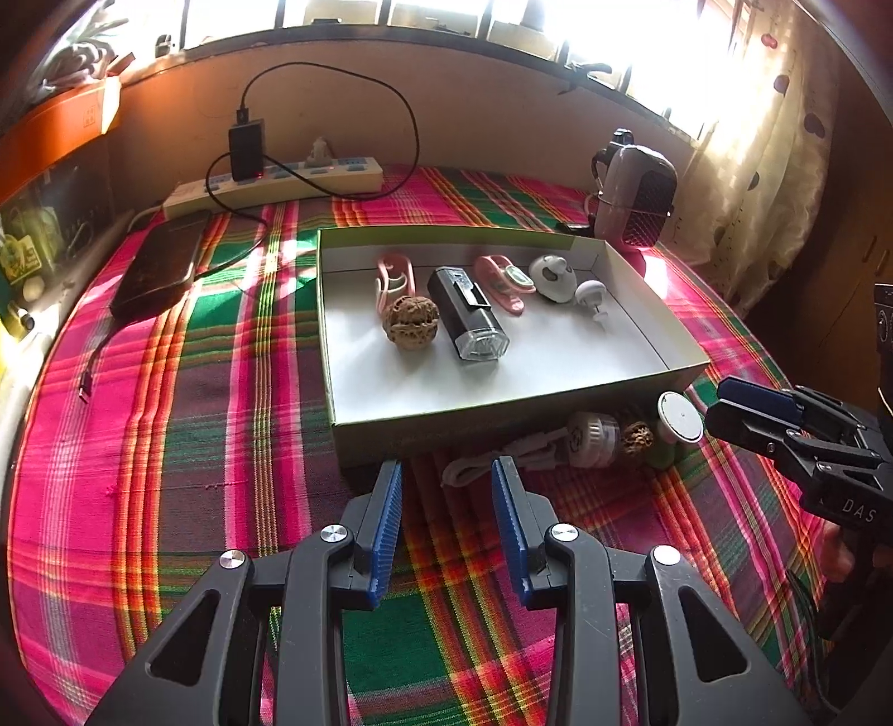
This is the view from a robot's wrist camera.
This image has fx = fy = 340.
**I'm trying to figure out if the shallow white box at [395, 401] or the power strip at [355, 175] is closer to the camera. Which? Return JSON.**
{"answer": "shallow white box"}

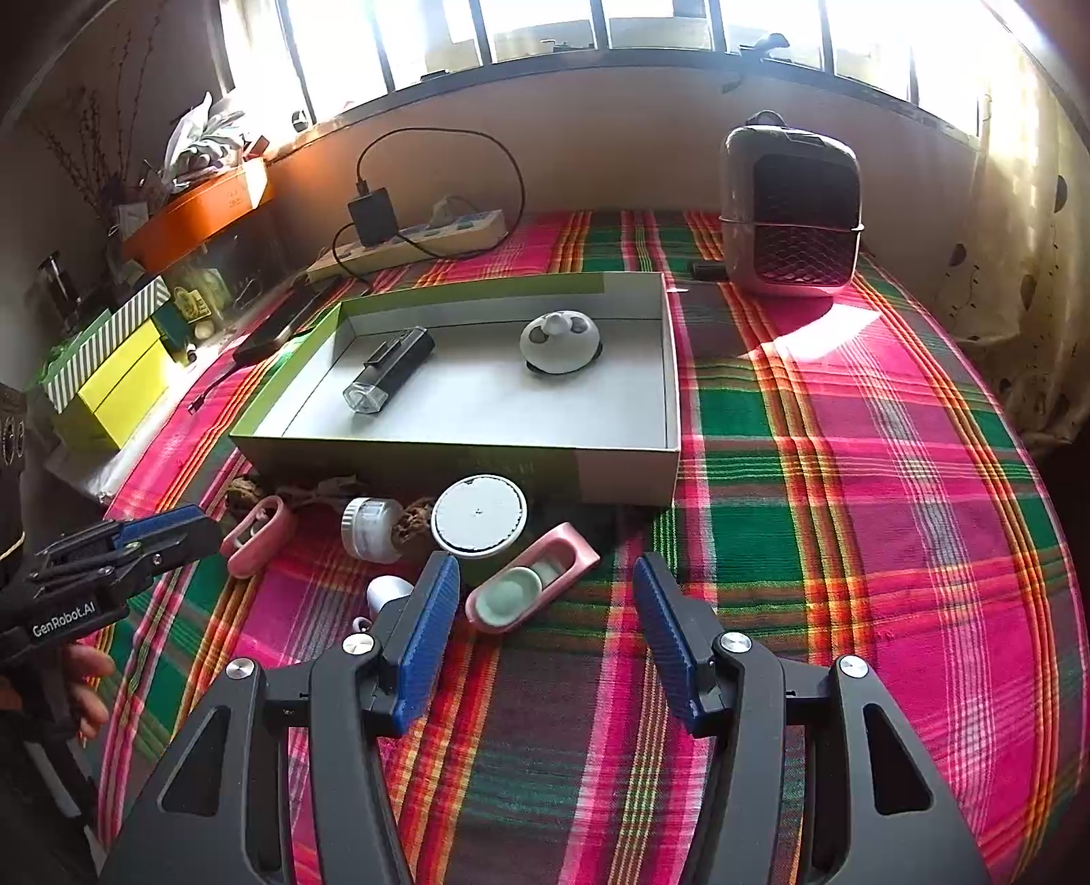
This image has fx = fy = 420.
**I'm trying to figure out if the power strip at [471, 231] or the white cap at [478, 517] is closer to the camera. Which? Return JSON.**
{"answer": "white cap"}

